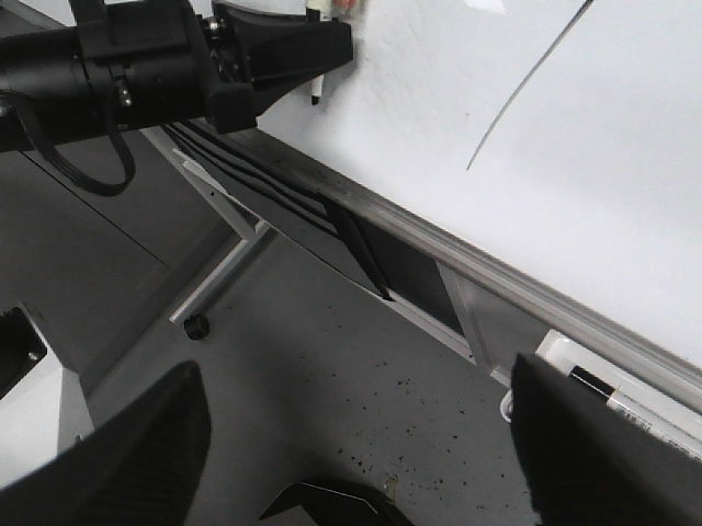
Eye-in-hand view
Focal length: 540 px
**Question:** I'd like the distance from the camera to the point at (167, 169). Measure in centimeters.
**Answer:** About 118.2 centimeters from the camera.

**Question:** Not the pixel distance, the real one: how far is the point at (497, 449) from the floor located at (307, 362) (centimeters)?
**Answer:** Looks like 47.1 centimeters.

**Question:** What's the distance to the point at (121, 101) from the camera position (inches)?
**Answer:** The depth is 10.5 inches.

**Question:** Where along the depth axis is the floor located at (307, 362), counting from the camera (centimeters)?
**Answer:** I'd estimate 128.4 centimeters.

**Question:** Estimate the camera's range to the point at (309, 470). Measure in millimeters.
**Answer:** It's roughly 1158 millimeters from the lens.

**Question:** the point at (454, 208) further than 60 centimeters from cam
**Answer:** Nope

